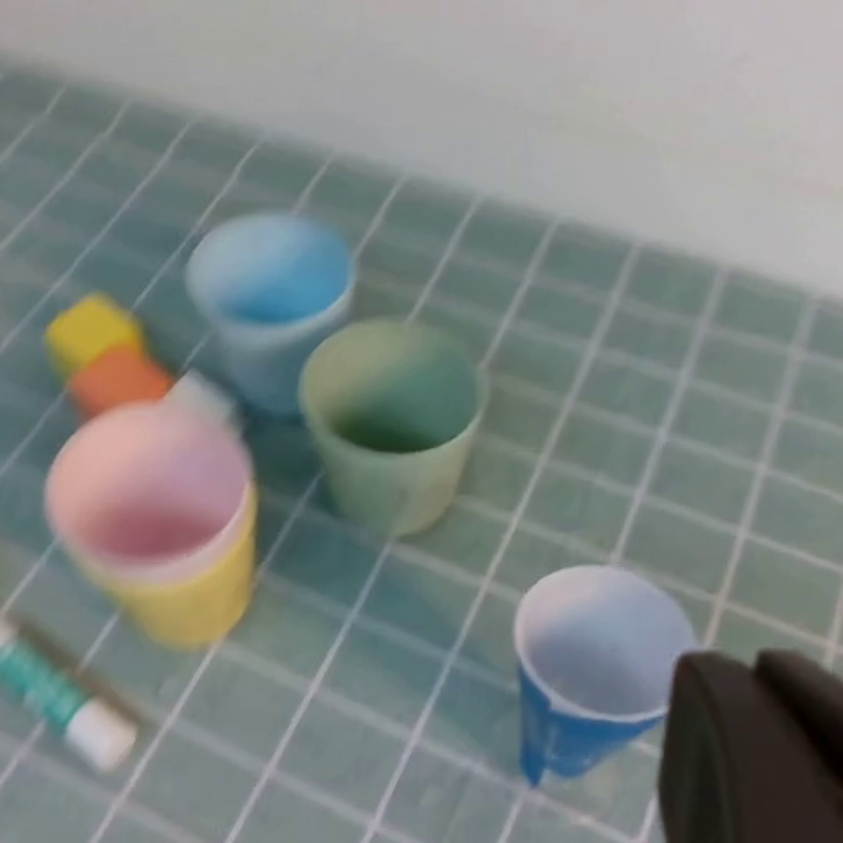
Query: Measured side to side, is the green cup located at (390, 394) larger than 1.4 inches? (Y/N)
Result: Y.
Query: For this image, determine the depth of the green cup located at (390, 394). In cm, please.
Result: Approx. 51.0 centimeters.
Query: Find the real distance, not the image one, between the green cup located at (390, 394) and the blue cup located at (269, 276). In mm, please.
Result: Approx. 90 millimeters.
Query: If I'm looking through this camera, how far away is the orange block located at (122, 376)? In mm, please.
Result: Approx. 523 millimeters.
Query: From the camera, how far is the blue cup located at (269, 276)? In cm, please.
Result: Approx. 54.0 centimeters.
